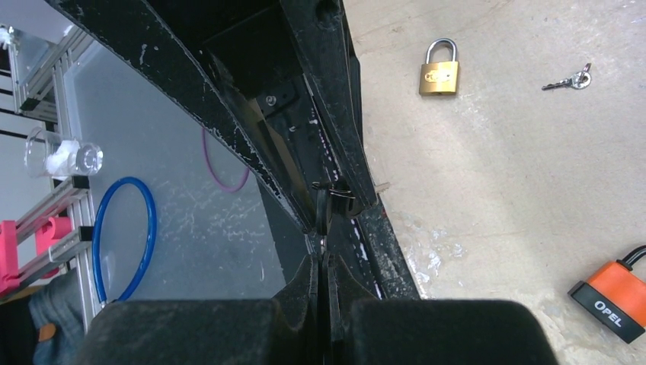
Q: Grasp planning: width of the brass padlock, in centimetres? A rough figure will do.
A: 3cm.
